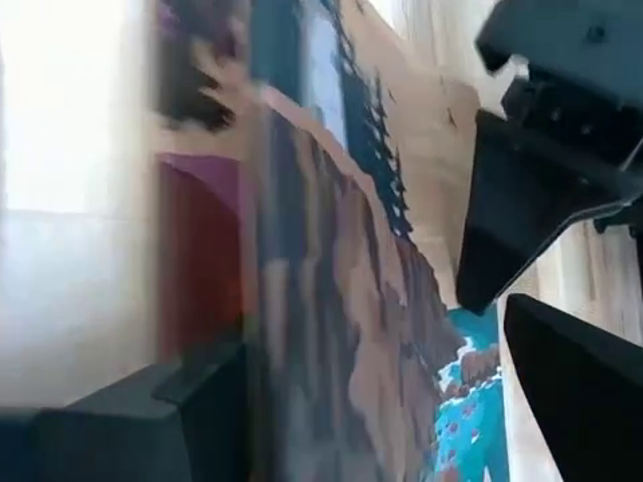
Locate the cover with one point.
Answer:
[336,268]

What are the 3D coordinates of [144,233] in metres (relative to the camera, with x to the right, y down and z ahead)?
(-0.043, -0.002, 0.110)

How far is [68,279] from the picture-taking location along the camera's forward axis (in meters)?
0.098

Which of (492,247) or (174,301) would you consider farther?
(492,247)

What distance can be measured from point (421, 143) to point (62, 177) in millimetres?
127

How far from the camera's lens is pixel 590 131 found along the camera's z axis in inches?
5.20

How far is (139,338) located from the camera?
0.348ft

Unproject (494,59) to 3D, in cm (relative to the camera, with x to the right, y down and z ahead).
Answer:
(5.7, -6.0, 13.9)

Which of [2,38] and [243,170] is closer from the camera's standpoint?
[2,38]

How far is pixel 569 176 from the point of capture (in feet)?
0.447

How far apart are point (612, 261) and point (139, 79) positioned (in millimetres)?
447

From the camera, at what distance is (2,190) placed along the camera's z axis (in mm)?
93

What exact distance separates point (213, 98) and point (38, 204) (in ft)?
0.170

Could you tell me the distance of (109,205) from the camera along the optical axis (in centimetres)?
10.5

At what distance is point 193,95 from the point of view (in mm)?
122

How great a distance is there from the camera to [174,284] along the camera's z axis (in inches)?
4.41

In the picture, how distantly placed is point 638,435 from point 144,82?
0.127 metres

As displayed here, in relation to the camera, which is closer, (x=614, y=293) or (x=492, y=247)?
(x=492, y=247)
